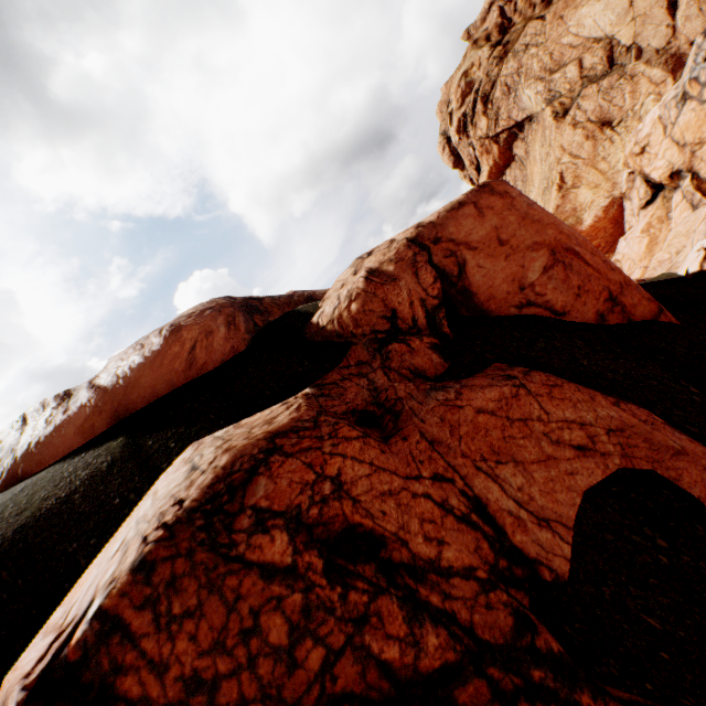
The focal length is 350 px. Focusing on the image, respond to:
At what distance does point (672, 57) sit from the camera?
22.4 m

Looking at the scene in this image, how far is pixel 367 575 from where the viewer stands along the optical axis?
9.54ft

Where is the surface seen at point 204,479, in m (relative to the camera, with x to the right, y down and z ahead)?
(-1.39, 1.18, 3.31)

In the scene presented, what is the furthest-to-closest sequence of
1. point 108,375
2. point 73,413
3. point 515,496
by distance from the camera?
point 108,375
point 73,413
point 515,496

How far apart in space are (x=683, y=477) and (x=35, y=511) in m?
8.48

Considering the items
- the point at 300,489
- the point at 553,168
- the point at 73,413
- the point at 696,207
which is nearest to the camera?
the point at 300,489

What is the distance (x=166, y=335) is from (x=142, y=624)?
5219 millimetres

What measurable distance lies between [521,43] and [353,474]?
40.1m

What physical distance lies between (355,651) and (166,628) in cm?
138

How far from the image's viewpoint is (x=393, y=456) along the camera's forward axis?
4.20m

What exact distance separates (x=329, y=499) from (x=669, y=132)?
84.6 feet

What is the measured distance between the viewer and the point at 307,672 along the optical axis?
7.89 ft

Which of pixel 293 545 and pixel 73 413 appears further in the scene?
pixel 73 413

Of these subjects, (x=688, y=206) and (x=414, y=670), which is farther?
(x=688, y=206)

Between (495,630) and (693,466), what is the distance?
3.53 meters

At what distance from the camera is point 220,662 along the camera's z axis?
247 cm

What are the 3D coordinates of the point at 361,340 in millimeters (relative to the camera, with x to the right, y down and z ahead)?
(148, -227, 6316)

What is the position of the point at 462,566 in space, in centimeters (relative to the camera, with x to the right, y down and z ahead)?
(104, 203, 335)

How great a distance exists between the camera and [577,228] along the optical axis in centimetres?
2705

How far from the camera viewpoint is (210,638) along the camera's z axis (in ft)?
8.27

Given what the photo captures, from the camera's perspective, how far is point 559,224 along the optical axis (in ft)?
24.6

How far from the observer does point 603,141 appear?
25.0 m
